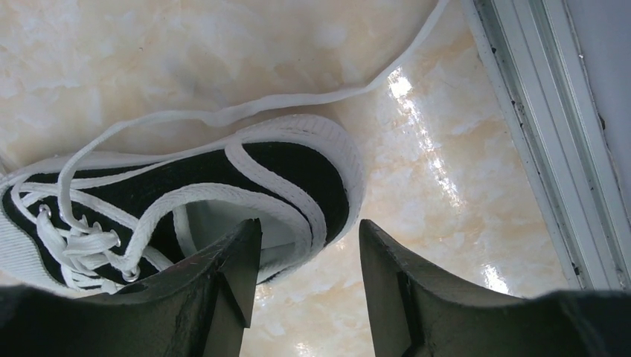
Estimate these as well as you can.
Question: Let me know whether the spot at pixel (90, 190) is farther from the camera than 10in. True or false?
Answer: false

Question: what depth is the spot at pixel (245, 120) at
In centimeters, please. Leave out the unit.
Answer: 19.7

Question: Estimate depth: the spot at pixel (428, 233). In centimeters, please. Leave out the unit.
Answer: 21.5

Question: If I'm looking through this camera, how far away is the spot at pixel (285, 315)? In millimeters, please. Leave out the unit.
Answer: 252

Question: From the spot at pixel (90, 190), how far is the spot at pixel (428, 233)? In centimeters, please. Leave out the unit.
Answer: 19.6

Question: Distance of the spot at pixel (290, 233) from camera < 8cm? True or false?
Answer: false

